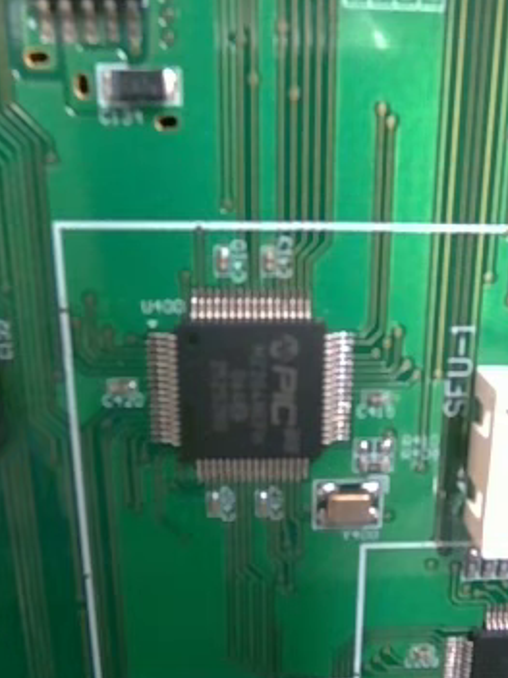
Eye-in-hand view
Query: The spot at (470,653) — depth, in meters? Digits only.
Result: 0.057
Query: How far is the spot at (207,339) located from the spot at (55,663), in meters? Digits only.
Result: 0.029
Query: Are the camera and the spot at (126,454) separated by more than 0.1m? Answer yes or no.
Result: no
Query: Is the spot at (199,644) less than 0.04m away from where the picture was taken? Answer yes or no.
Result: no
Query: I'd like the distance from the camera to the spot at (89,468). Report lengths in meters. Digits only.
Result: 0.053
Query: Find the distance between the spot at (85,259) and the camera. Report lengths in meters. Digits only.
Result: 0.050
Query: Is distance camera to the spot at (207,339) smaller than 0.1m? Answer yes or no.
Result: yes
